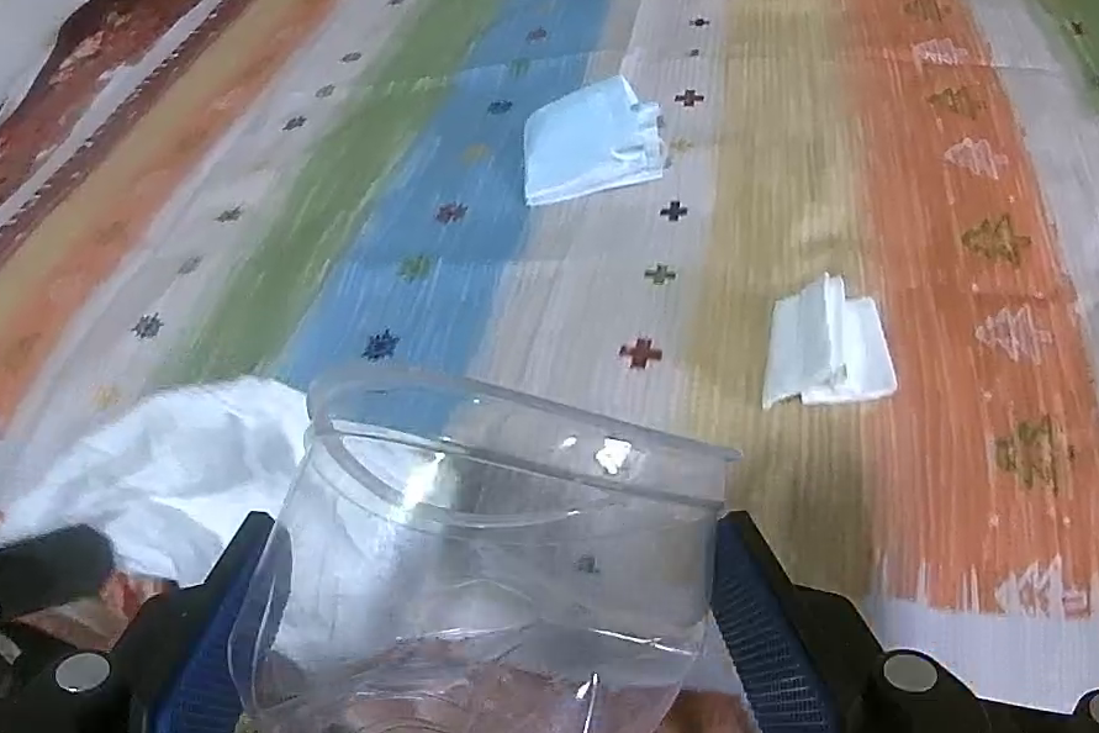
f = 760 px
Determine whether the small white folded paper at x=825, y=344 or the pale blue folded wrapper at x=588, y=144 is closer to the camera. The small white folded paper.
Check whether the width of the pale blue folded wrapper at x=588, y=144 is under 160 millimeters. Yep.
